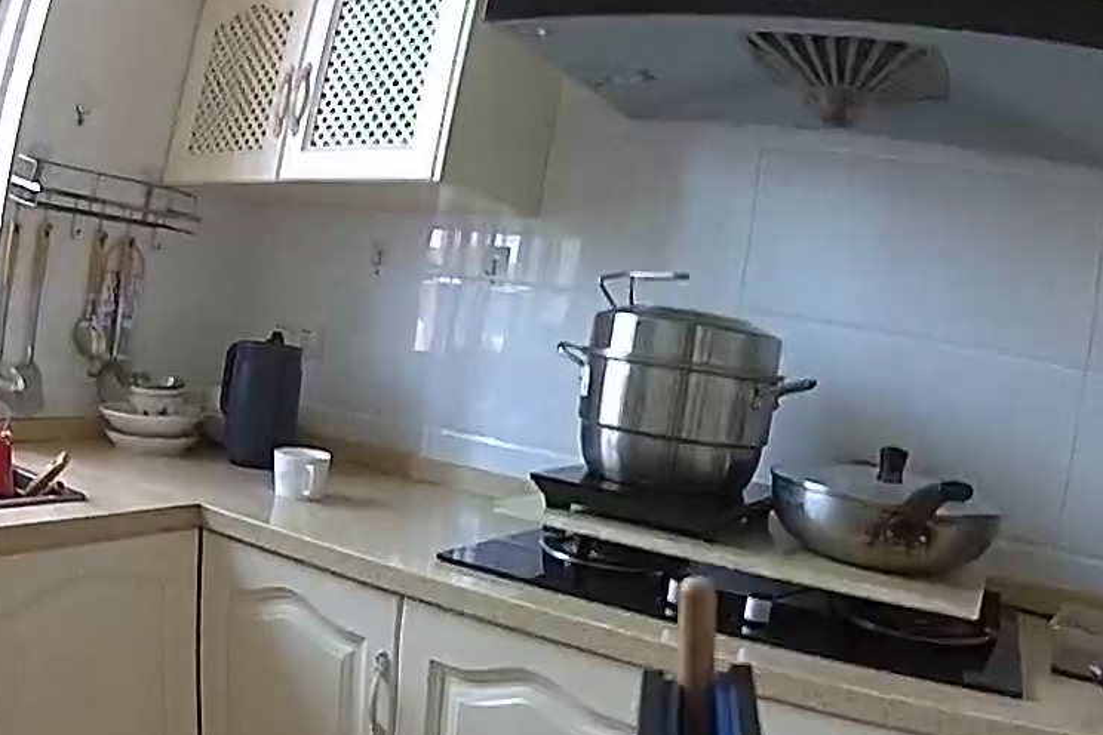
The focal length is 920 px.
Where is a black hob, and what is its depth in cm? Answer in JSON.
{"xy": [977, 655], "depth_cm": 108.5}
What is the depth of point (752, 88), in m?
1.329
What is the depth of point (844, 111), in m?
1.271
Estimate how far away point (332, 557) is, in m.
1.177
